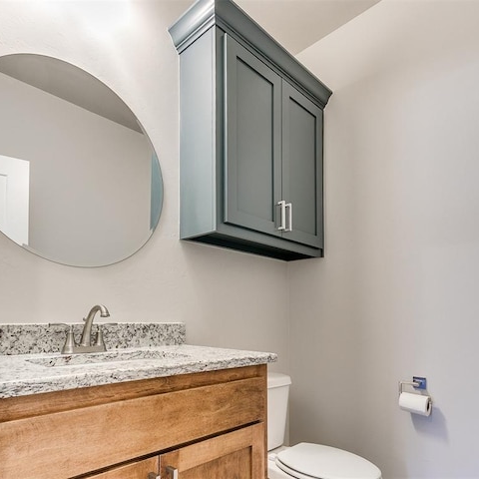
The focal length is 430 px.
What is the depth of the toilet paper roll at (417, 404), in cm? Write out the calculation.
Endpoints: (398, 400), (432, 406)
Actual span ≈ 14.3 cm
Span in the image = √((432 − 398)² + (406 − 400)²) = 35 px
Distance = focal length × actual span ÷ span in the image = 430 × 14.3 ÷ 35 = 175.7 cm
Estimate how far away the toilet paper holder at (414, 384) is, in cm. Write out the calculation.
Endpoints: (398, 384), (427, 384)
Actual span ≈ 12.3 cm
Span in the image = 427 − 398 = 29 px
Distance = focal length × actual span ÷ span in the image = 430 × 12.3 ÷ 29 = 182.4 cm
